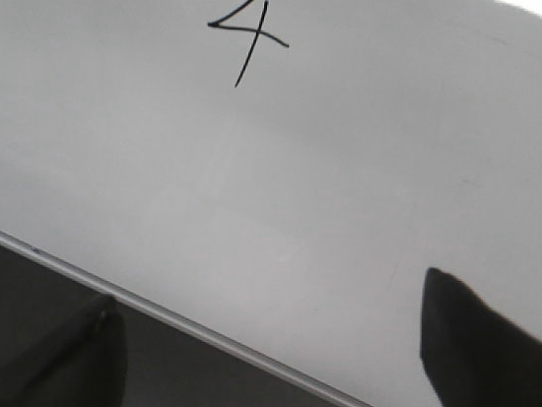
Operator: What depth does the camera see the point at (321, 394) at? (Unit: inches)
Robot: 19.2 in
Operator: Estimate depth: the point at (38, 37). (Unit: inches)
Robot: 17.0 in
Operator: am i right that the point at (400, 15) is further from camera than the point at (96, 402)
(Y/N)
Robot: Y
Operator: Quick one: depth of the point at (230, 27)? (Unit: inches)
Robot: 15.0 in
